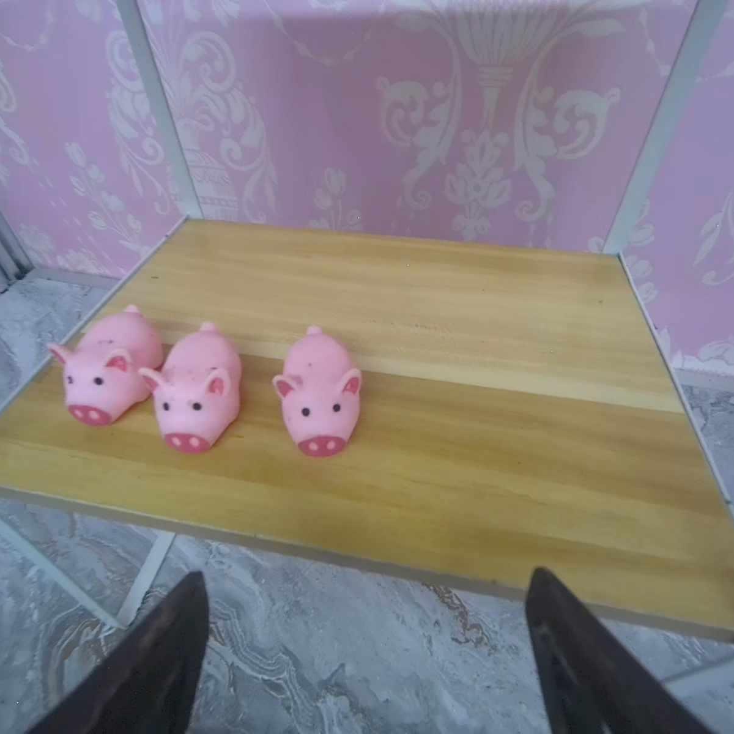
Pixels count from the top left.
### Distance, please: fingertips to the toy pig seen at [118, 347]. (Unit: inches) Number only.
5.3

